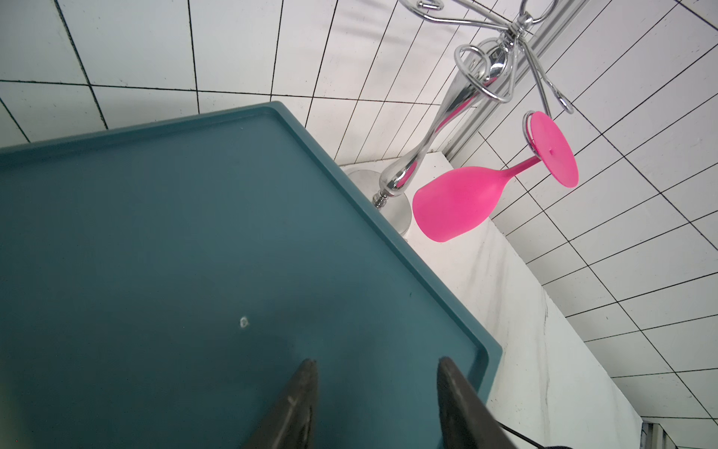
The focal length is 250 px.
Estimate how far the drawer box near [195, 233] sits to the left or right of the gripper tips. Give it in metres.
left by 0.079 m

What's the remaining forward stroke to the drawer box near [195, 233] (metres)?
0.037 m

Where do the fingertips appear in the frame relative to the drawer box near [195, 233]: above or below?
below

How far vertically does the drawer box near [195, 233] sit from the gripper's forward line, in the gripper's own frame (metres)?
up by 0.035 m

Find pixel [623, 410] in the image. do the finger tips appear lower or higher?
higher

